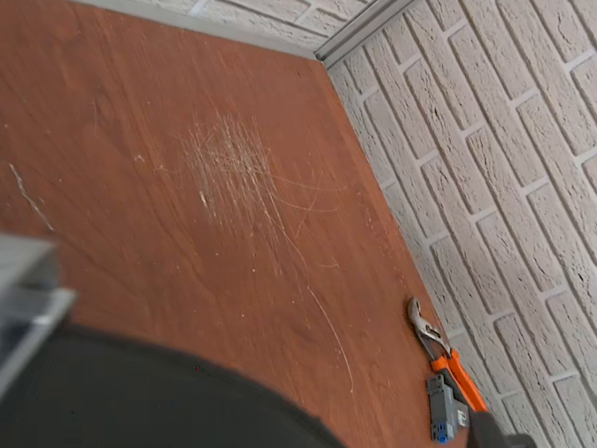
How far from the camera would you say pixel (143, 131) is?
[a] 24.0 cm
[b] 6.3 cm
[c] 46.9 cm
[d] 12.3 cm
c
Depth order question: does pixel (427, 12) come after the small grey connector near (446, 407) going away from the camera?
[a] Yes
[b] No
a
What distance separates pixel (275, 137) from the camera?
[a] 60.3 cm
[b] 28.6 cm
a
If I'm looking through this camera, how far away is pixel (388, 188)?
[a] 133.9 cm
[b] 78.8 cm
b
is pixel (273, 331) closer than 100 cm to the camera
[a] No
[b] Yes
b
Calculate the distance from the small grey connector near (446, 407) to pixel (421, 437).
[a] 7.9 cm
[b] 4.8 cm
b
